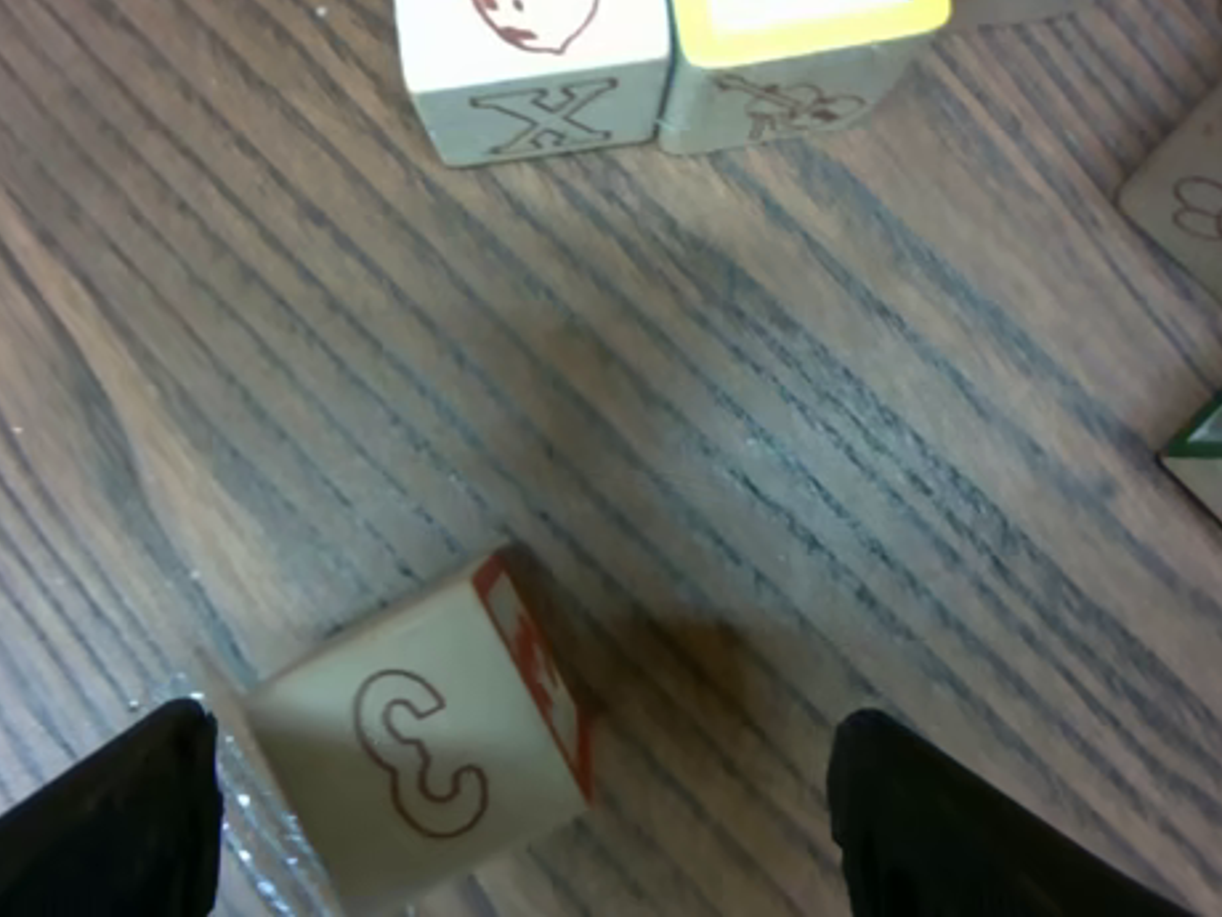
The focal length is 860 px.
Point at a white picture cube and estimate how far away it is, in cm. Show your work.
Pixel: (532, 35)
Edges: (402, 62), (668, 62)
Apparent size = 668 - 402 = 266 px
Actual size ~ 3.0 cm
Depth = focal length * actual size / apparent size = 860 * 3.0 / 266 = 9.7 cm
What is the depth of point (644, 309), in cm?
12.6
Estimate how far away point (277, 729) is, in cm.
9.7
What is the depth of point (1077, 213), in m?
0.124
